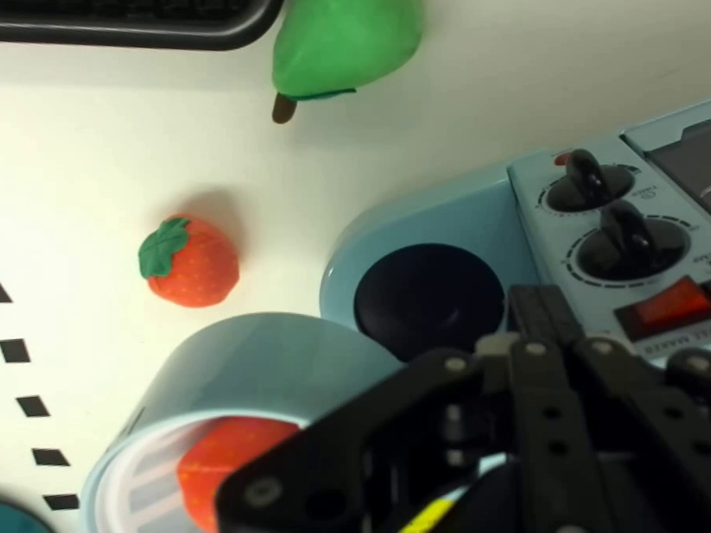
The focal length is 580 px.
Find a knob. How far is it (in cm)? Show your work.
Pixel: (637, 245)
Endpoints: (618, 280), (646, 218)
Span in the image = sqrt((646 - 618)^2 + (280 - 218)^2) = 68 px
Real span ≈ 2.3 cm
Distance from the camera = focal length * real span / span in the image = 580 * 2.3 / 68 = 19.6 cm
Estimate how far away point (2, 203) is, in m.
0.34
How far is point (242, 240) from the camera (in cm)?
35.7
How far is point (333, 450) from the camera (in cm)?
9.5
